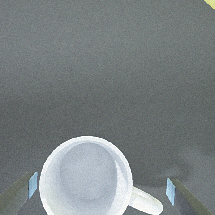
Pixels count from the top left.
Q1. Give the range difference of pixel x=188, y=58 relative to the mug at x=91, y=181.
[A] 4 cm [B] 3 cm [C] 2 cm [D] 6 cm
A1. A

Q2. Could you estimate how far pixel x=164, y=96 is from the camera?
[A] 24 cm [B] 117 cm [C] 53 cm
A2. A

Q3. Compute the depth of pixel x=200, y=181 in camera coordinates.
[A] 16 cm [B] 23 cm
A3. B

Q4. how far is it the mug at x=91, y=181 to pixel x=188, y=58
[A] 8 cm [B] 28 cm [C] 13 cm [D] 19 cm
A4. D

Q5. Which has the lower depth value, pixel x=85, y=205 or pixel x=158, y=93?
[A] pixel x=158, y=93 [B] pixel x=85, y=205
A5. B

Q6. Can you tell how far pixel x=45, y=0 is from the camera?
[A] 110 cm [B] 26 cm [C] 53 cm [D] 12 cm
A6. B

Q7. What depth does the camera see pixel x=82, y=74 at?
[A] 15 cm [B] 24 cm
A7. B

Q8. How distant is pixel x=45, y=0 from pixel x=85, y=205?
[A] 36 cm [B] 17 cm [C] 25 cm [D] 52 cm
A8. C

